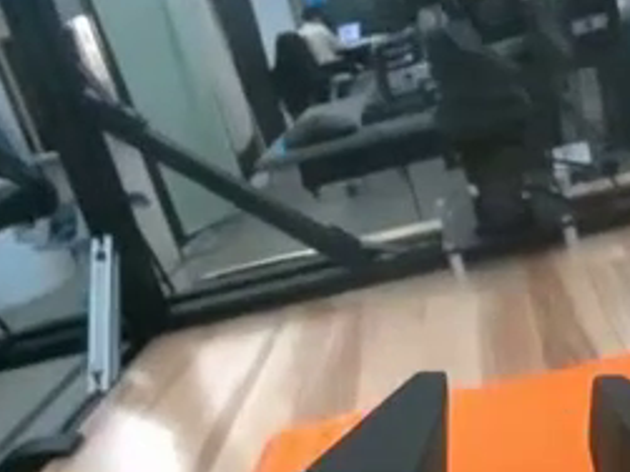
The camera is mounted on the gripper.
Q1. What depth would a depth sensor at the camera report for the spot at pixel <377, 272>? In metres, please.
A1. The camera is 0.776 meters from the spot at pixel <377, 272>.

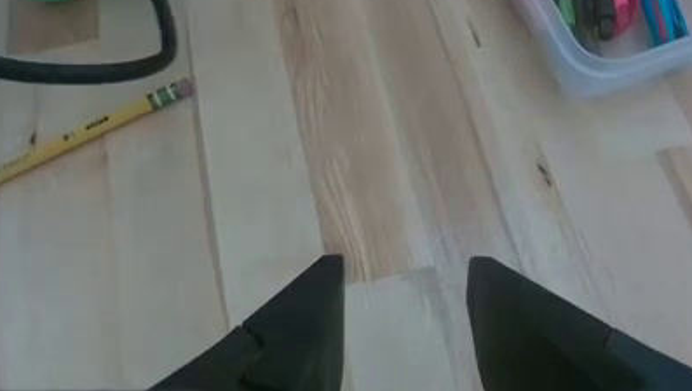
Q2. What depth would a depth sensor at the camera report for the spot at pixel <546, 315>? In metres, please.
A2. The camera is 0.080 meters from the spot at pixel <546, 315>.

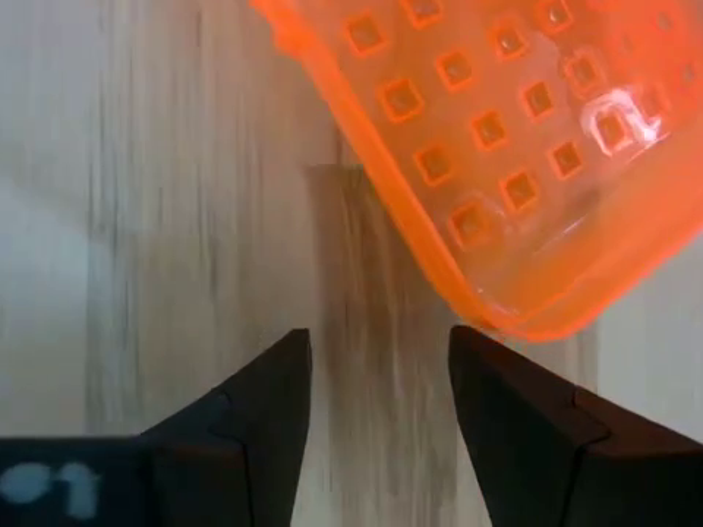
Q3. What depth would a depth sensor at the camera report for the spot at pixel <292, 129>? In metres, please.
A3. The camera is 0.113 meters from the spot at pixel <292, 129>.

